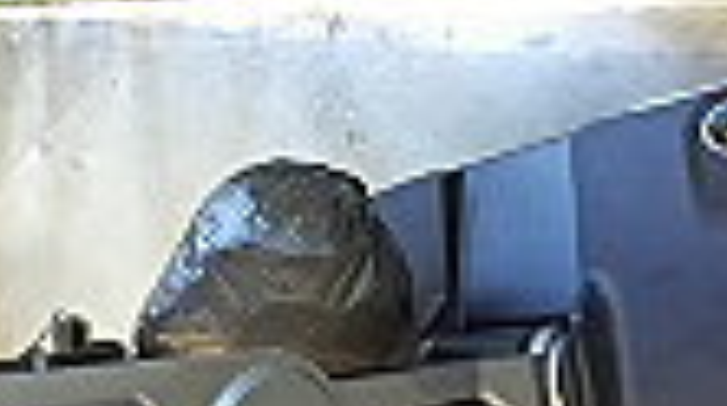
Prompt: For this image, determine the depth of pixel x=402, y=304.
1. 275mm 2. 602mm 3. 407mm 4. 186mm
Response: 2

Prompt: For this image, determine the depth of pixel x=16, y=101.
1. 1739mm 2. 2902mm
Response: 2

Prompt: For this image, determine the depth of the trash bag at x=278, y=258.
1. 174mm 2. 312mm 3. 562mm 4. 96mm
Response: 3

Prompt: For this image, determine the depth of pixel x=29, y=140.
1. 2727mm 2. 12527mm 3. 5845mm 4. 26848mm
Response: 1

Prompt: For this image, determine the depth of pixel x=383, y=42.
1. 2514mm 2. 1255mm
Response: 2

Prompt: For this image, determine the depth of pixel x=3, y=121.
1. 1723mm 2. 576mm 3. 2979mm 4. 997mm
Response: 3

